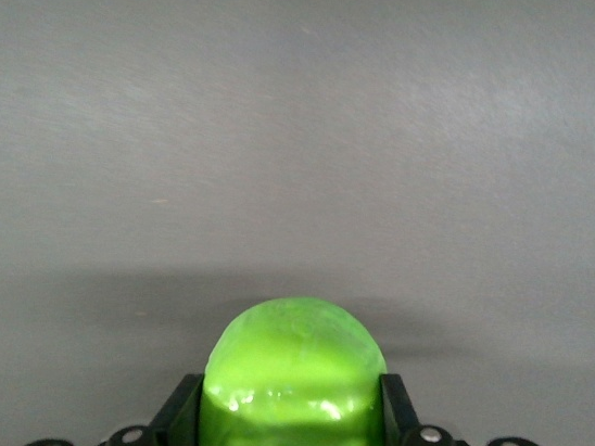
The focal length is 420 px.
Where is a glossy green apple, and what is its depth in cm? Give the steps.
Location: (292, 417)
Edges: (201, 401), (380, 405)
Span in pixels = sqrt((380 - 201)**2 + (405 - 401)**2) = 179 px
True span ~ 5.9 cm
Distance = focal length * true span / span in pixels = 420 * 5.9 / 179 = 13.8 cm
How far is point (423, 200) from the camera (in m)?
0.213
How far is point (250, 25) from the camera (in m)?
0.206
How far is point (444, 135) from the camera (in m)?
0.209
